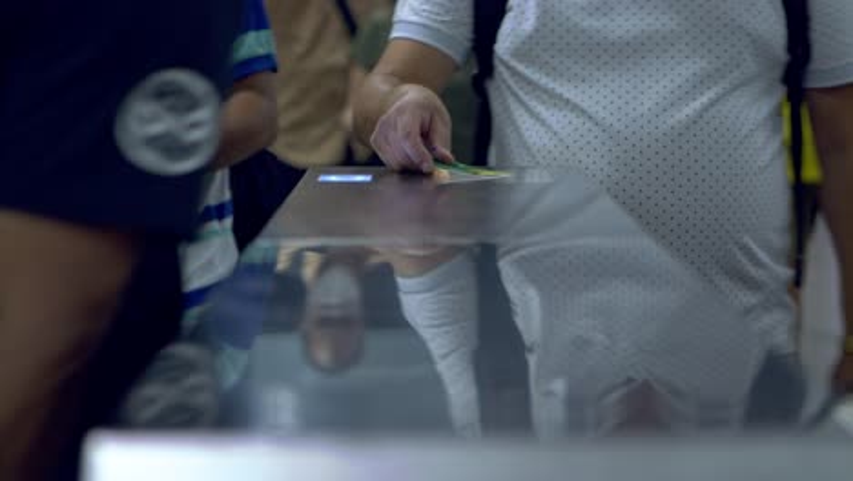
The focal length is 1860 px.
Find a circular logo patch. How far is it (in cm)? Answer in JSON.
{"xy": [170, 122], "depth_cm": 170.0}
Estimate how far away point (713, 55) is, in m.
2.89
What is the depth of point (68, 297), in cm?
166.6
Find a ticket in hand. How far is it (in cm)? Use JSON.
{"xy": [465, 173], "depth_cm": 259.5}
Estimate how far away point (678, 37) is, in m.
2.90
